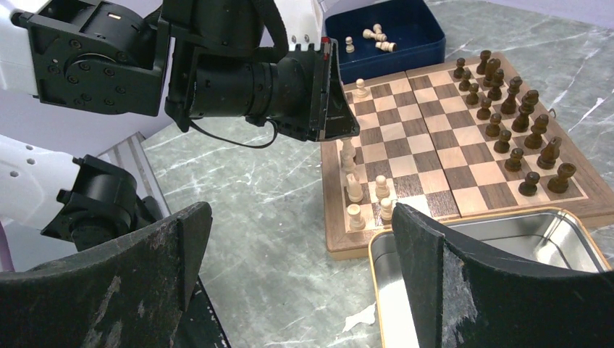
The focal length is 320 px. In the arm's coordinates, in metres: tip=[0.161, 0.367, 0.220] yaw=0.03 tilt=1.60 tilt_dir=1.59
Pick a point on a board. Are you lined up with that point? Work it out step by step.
Board: at (423, 144)
Spot straight below the gripper: (358, 333)
Gap right in the image ≈ 0.105 m
Gap up in the image ≈ 0.205 m
Image right, in the arm's axes = (cos(yaw), sin(yaw)) = (cos(0.03), sin(0.03)) = (1.000, 0.030)
Image up, in the arm's axes = (-sin(yaw), cos(yaw)) = (-0.030, 1.000)
Move = gap right · image right + gap up · image up = 0.105 · (1.000, 0.030) + 0.205 · (-0.030, 1.000) = (0.099, 0.208) m
Target = tip + move = (0.161, 0.367) + (0.099, 0.208) = (0.260, 0.575) m
Length of the move = √(0.099² + 0.208²) = 0.230 m
Lined up (within 0.02 m)? 0.230 ≥ 0.02, so no
